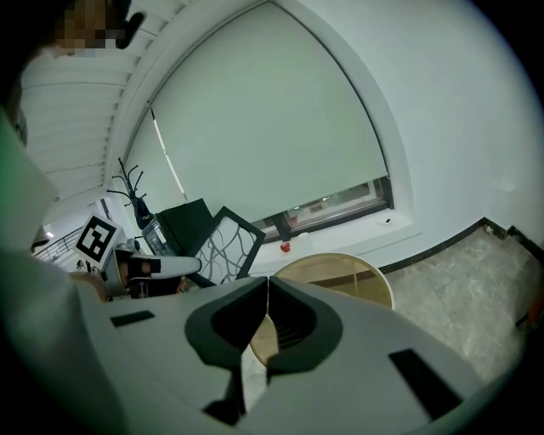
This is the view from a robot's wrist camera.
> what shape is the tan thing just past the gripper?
round
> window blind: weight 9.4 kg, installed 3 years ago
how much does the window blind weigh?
9.4 kg
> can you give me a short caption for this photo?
a gripper's wide-angle view of a white room with a covered window.
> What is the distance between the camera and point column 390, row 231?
It's roughly 61.3 centimeters from the lens.
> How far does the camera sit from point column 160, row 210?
Depth: 149.5 centimeters.
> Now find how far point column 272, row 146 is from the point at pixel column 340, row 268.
Best guess: 87.7 centimeters.
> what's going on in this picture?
it's a fisheye view from a gripper in a white room, with a big covered window, a round tan object just beyond the jaws and some items off to the left.
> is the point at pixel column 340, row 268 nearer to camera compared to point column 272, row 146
yes
